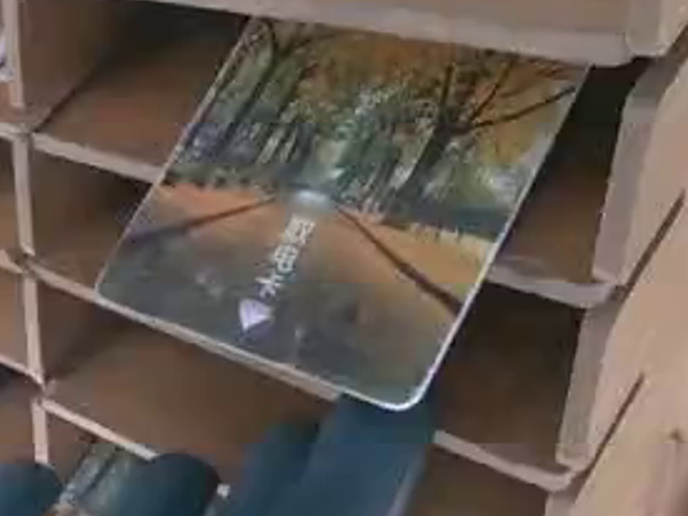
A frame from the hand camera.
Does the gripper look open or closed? It's hard to tell from this view.
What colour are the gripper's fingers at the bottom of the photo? The gripper's fingers are dark blue.
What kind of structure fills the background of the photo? It is a brown rack divided into rows of open compartments.
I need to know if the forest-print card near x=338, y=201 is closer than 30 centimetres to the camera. Yes
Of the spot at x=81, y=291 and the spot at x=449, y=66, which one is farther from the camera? The spot at x=81, y=291
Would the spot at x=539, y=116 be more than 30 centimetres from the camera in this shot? No
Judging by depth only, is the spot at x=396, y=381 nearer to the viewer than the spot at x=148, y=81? Yes
